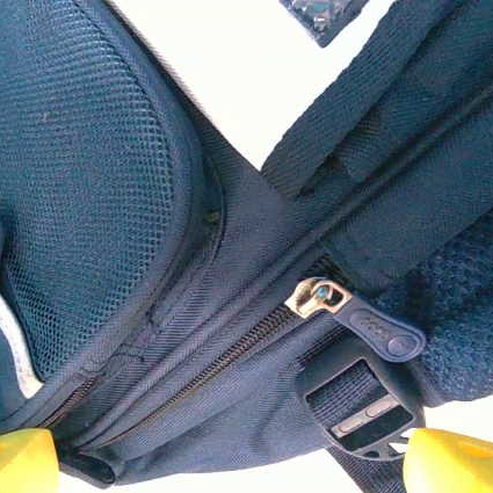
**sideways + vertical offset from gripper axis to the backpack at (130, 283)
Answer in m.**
left by 0.025m; up by 0.021m

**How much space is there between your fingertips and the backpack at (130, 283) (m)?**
0.048m

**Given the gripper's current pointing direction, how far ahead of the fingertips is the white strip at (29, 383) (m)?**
0.044m

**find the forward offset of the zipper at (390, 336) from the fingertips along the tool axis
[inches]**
1.3in

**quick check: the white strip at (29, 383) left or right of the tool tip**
left

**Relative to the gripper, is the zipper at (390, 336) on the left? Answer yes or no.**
no

